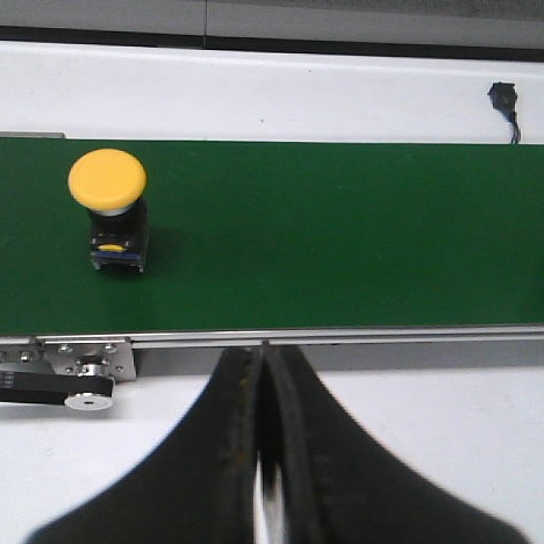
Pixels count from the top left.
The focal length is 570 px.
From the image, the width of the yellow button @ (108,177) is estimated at 0.038 m.
